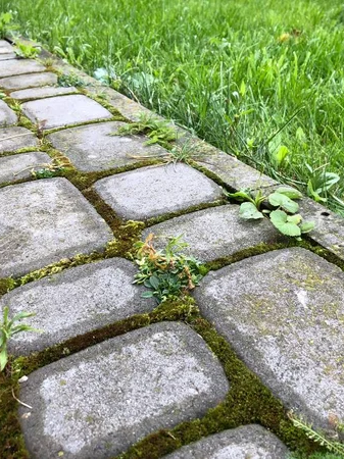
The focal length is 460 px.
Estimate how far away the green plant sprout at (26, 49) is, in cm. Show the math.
Opposite edges: (14, 46), (39, 52)
Actual size ≈ 5.6 cm
Apparent size = √((39 − 14)² + (52 − 46)²) = 26 px
Depth = focal length × actual size ÷ apparent size = 460 × 5.6 ÷ 26 = 99.1 cm
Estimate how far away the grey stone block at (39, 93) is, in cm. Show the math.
Opposite edges: (10, 96), (76, 88)
Actual size ≈ 10.8 cm
Apparent size = √((76 − 10)² + (96 − 88)²) = 66 px
Depth = focal length × actual size ÷ apparent size = 460 × 10.8 ÷ 66 = 75.3 cm
